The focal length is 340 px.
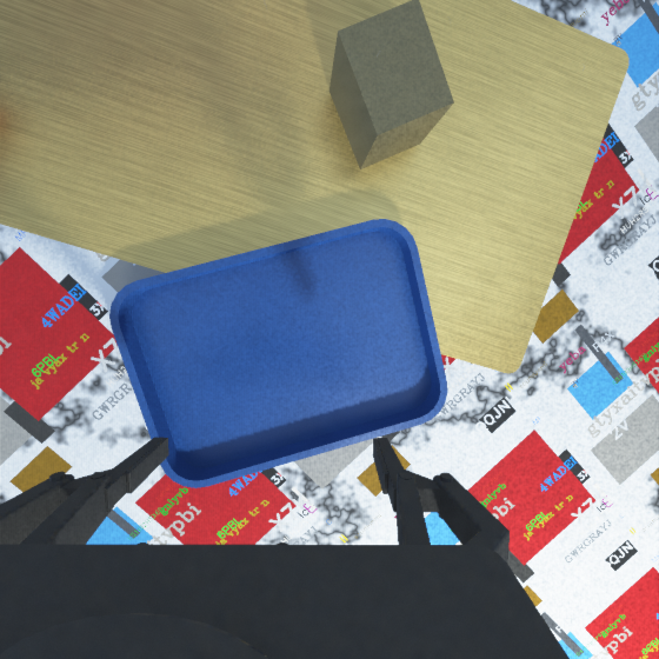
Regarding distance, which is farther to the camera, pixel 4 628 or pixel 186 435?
pixel 186 435

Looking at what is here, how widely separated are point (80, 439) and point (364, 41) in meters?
0.289

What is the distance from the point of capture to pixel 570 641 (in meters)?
0.281

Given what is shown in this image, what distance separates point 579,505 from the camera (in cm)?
26.6

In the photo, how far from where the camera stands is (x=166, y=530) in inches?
9.46

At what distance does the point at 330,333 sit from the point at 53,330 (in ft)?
0.583

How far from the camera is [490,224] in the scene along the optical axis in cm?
23.3

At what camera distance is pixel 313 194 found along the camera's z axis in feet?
0.725

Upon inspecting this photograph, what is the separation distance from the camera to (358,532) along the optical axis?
25.3 centimetres

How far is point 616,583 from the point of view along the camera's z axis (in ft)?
0.912

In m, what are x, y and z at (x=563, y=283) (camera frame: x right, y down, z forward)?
(0.167, -0.033, 0.243)

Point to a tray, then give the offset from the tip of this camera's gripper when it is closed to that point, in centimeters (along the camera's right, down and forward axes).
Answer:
(283,351), offset (-0.3, -4.3, 6.2)

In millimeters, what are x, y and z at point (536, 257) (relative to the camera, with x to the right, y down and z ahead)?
(145, -51, 239)

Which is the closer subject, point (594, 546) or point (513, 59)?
point (513, 59)

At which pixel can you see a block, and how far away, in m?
[388, 82], 0.169 m

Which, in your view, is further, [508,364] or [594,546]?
[594,546]

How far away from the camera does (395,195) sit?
0.226m

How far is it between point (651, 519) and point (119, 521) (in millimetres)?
407

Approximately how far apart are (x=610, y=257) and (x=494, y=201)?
0.315 ft
